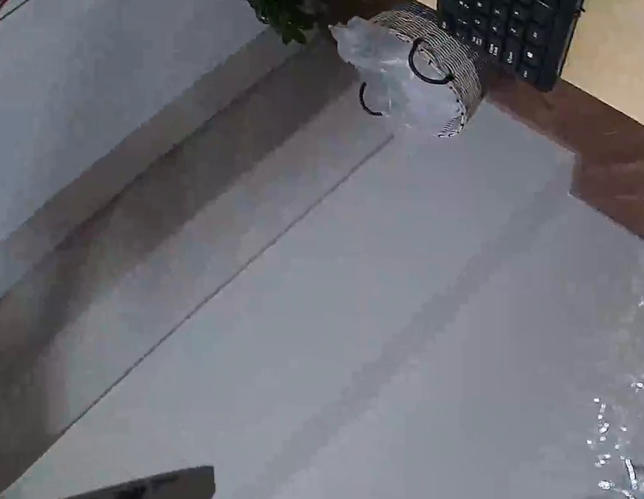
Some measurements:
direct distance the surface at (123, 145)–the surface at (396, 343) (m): 1.30
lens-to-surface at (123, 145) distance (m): 2.32
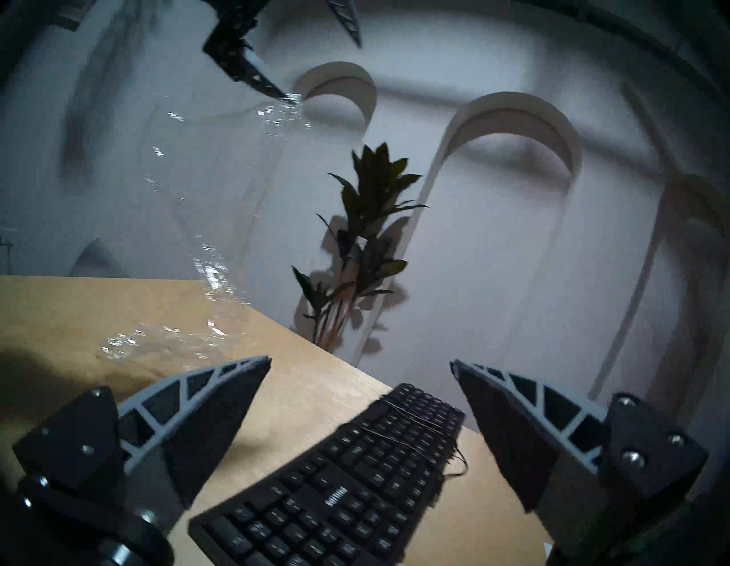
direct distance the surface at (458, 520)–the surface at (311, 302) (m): 1.39
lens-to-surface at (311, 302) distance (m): 1.59
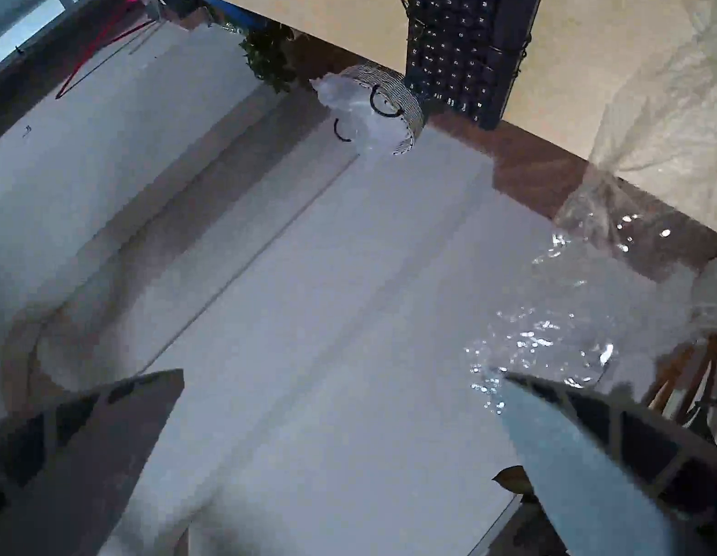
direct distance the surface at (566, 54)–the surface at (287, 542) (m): 1.68
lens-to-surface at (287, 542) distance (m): 1.53
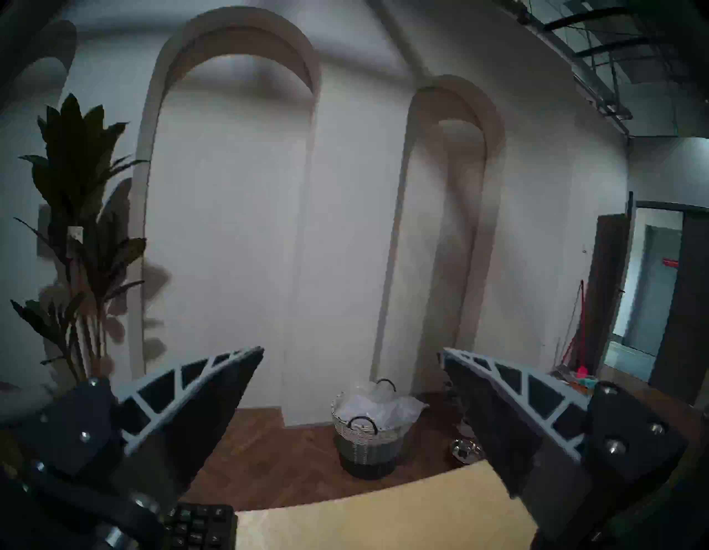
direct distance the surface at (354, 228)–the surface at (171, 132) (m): 1.07
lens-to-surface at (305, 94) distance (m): 1.40
